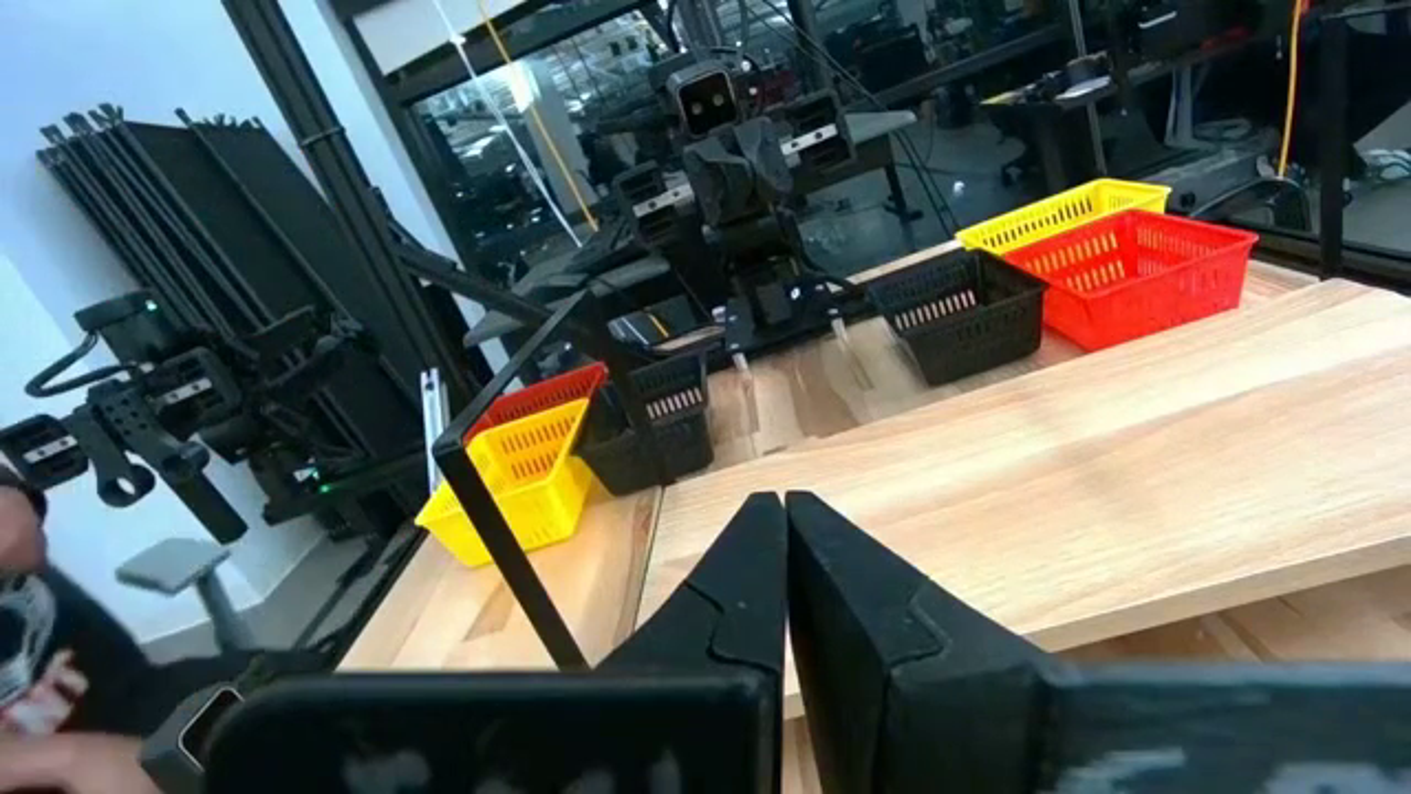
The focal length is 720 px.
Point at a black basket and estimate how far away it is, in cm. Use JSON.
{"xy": [962, 320], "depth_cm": 50.6}
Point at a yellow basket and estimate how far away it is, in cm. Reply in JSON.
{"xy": [525, 451], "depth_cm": 65.2}
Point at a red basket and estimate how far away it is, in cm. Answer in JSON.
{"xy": [1182, 279], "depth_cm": 49.2}
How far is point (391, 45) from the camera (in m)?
3.456
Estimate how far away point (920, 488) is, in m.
0.361
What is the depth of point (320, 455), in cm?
85.6
